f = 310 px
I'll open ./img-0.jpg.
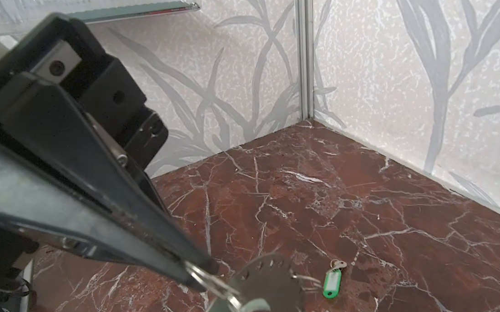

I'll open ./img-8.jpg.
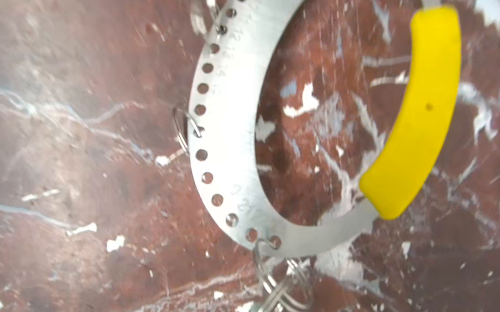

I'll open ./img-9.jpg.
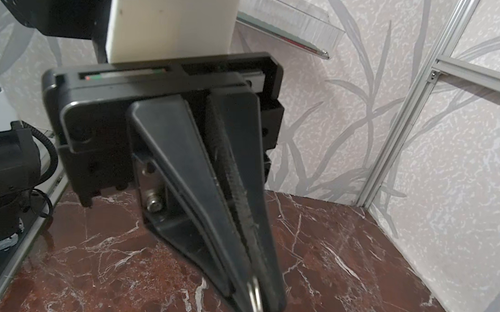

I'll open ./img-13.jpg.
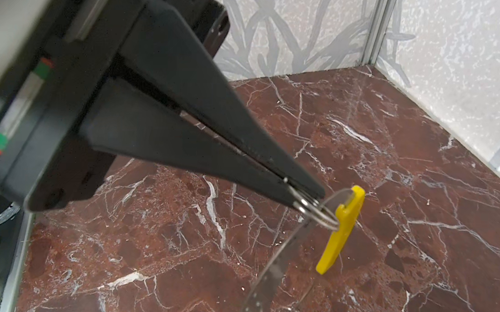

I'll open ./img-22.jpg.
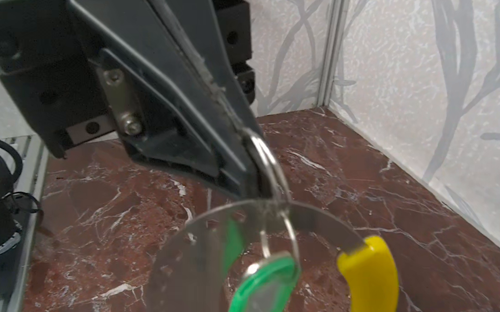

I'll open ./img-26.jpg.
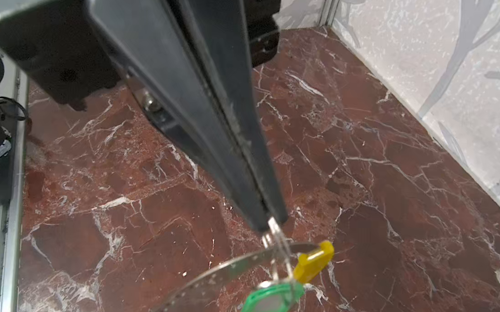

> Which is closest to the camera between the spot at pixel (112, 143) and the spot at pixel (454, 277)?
spot at pixel (454, 277)
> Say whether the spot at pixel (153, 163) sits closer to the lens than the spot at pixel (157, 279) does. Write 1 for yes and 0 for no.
0
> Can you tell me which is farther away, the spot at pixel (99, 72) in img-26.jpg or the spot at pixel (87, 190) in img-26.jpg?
spot at pixel (87, 190) in img-26.jpg
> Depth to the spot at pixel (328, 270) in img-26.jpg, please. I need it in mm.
405
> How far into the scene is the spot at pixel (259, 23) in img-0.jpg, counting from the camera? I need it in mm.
789
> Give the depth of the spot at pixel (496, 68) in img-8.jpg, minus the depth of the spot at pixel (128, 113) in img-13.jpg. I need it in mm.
59
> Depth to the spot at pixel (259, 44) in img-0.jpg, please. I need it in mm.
809
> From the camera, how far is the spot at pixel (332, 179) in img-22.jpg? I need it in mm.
634
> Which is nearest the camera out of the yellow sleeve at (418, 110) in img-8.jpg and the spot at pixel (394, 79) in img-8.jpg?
yellow sleeve at (418, 110) in img-8.jpg
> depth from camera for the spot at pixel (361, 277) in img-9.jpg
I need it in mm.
579
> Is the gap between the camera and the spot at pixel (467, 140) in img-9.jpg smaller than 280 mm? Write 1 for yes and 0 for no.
0
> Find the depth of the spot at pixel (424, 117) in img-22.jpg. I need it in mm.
651
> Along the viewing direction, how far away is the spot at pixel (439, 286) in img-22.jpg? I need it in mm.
437
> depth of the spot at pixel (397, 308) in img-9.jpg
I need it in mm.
532
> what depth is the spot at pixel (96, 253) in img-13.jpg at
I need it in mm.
380
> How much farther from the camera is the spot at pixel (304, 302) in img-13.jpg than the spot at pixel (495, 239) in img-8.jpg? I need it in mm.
181
